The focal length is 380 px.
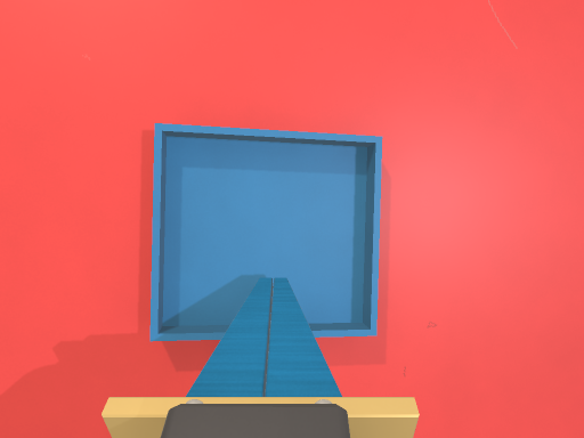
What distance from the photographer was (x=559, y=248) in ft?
0.67

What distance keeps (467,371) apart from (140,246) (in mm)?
173

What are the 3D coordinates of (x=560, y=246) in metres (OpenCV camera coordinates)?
(0.143, 0.015, 0.203)

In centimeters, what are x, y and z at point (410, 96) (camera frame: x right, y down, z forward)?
(5.9, -6.1, 18.9)

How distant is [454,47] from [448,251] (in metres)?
0.10

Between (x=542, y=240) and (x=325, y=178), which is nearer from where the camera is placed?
(x=325, y=178)

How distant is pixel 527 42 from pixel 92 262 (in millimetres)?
240

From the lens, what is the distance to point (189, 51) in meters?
0.17

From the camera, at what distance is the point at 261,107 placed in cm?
17.8

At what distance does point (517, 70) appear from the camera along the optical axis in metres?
0.20

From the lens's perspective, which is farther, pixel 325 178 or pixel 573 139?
pixel 573 139

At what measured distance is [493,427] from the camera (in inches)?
7.83

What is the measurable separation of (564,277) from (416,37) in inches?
5.84

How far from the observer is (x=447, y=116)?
0.19m

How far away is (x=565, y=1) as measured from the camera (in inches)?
7.92

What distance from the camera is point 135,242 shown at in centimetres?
17.1

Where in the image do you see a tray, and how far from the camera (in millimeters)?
(264, 227), 176 millimeters
